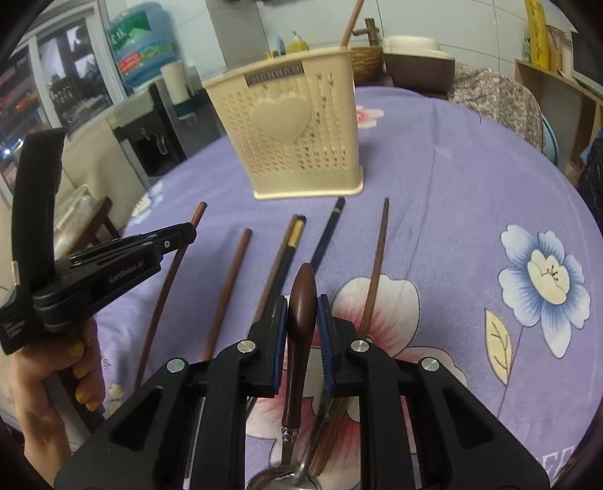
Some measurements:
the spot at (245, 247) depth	23 cm
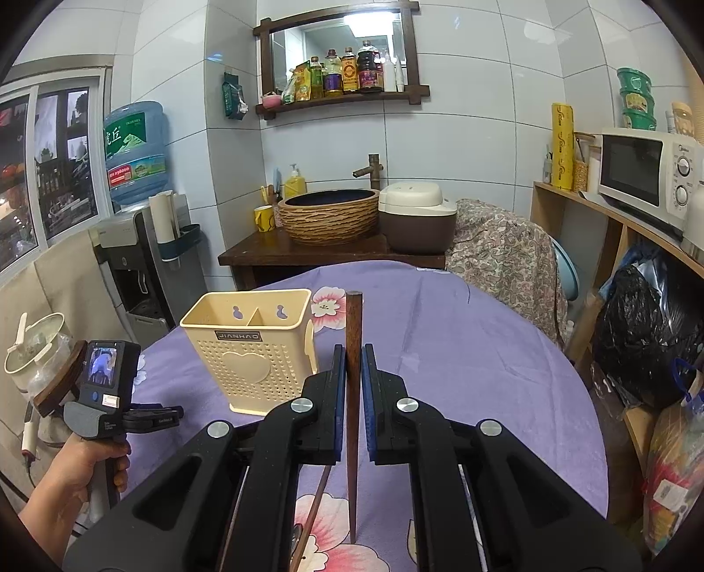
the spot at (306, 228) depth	85 cm
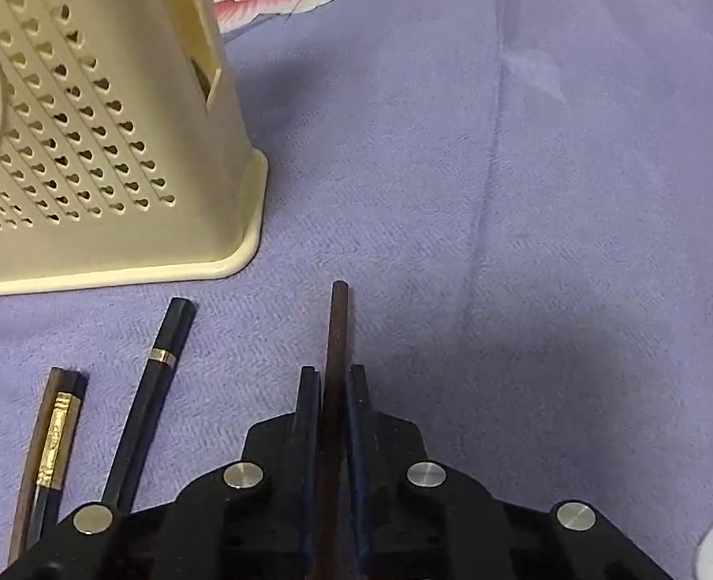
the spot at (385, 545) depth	7 cm
